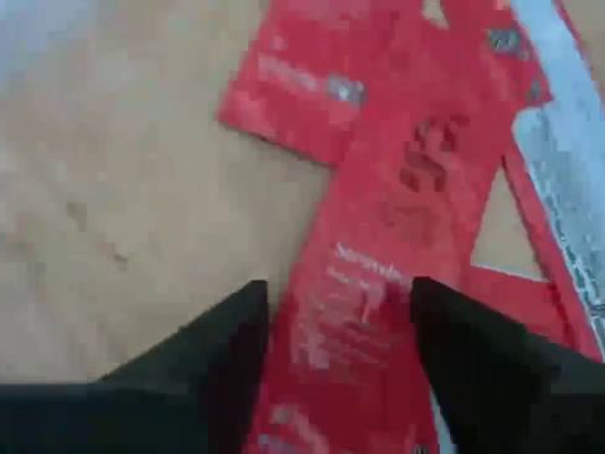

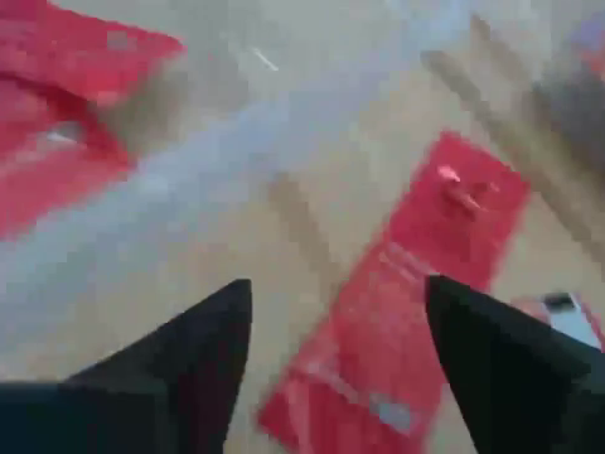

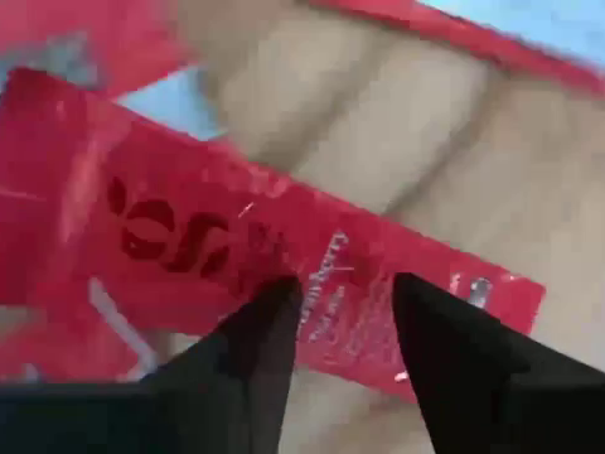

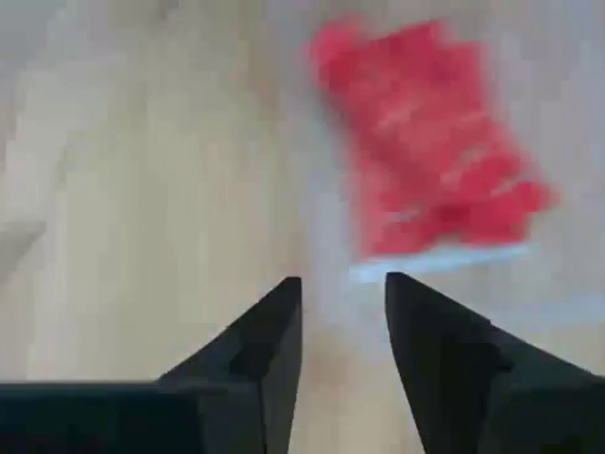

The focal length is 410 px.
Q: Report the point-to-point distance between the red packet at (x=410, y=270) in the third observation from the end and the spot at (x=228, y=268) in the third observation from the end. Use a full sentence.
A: Between the red packet at (x=410, y=270) in the third observation from the end and the spot at (x=228, y=268) in the third observation from the end, the distance is 0.063 m.
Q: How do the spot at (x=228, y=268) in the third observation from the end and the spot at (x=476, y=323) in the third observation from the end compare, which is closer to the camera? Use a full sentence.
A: Between the spot at (x=228, y=268) in the third observation from the end and the spot at (x=476, y=323) in the third observation from the end, the one that comes first in depth is the spot at (x=476, y=323) in the third observation from the end.
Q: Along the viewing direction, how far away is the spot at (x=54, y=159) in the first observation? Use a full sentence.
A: From the lens, the spot at (x=54, y=159) in the first observation is about 0.106 m away.
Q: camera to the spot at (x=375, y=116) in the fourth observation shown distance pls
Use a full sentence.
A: By my estimate, the spot at (x=375, y=116) in the fourth observation shown is 0.269 m from the camera.
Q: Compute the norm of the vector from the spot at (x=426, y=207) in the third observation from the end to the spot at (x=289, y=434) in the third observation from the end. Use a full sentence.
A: distance from the spot at (x=426, y=207) in the third observation from the end to the spot at (x=289, y=434) in the third observation from the end is roughly 0.094 m
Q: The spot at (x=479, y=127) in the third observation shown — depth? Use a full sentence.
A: The distance from the camera to the spot at (x=479, y=127) in the third observation shown comes out to 0.097 m.
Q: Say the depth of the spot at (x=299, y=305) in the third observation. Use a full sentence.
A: The depth of the spot at (x=299, y=305) in the third observation is 0.099 m.
